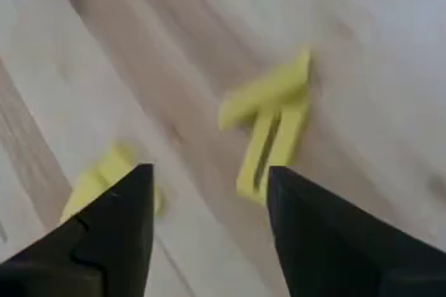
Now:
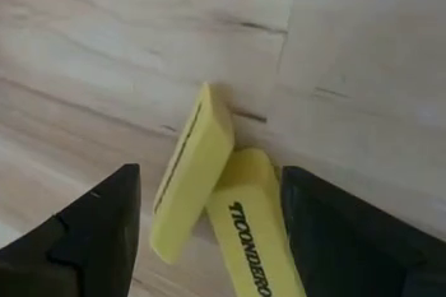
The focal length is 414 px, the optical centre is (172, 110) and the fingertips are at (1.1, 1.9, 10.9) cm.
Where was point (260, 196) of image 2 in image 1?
[297, 118]
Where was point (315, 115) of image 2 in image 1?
[350, 99]
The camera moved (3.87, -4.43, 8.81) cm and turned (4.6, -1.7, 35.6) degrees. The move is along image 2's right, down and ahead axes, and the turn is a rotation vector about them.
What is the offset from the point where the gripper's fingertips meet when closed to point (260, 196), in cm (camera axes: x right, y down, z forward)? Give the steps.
Match in image 1: (297, 118)
Lens distortion: small
Without the rotation = (297, 118) rotated by (-4.6, 1.7, -35.6) degrees = (301, 71)
Disparity in y = 71 - 196 = -125 px
Pixels from centre = 71 - 110 = -39 px
Depth = (focal length × move down - pixels from centre × move ahead) / disparity = (414 × (-4.43) - (-39) × 8.81) / (-125) = (-1834.02 - (-343.59)) / (-125) = -1490.43 / (-125) = 11.9 cm
Right of the camera = (x - centre x) × depth / focal length = (260 - 172) × 11.9 / 414 = 2.5 cm
Down from the camera = (y - centre y) × depth / focal length = (196 - 110) × 11.9 / 414 = 2.5 cm
From the fingertips = (right, down, depth) - fingertips = (2.5, 2.5, 11.9) - (1.1, 1.9, 10.9) = (1.4, 0.6, 1.0) cm
Would the fingertips close on that exact spot? maybe
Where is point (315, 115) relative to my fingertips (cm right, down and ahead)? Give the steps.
Match in image 1: (350, 99)
Lens distortion: small
Without the rotation = (350, 99) rotated by (-4.6, 1.7, -35.6) degrees = (332, 25)
Disparity in y = 25 - 115 = -90 px
Pixels from centre = 25 - 110 = -85 px
Depth = (focal length × move down - pixels from centre × move ahead) / disparity = (414 × (-4.43) - (-85) × 8.81) / (-90) = (-1834.02 - (-748.85)) / (-90) = -1085.17 / (-90) = 12.1 cm
Right of the camera = (x - centre x) × depth / focal length = (315 - 172) × 12.1 / 414 = 4.2 cm
Down from the camera = (y - centre y) × depth / focal length = (115 - 110) × 12.1 / 414 = 0.1 cm
From the fingertips = (right, down, depth) - fingertips = (4.2, 0.1, 12.1) - (1.1, 1.9, 10.9) = (3.1, -1.8, 1.2) cm
Would the fingertips close on that exact spot? no
